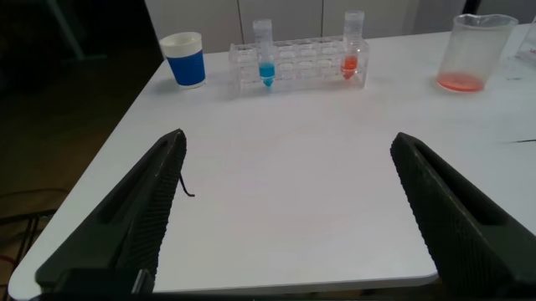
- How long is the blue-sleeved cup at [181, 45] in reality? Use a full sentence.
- From one end to the other, the blue-sleeved cup at [181, 45] is roughly 4.3 in.
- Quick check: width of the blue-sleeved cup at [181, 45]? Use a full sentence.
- A grasp on the blue-sleeved cup at [181, 45] requires a jaw opening of about 2.5 in.
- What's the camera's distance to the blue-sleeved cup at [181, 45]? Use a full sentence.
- The image puts the blue-sleeved cup at [181, 45] at a depth of 18.9 in.
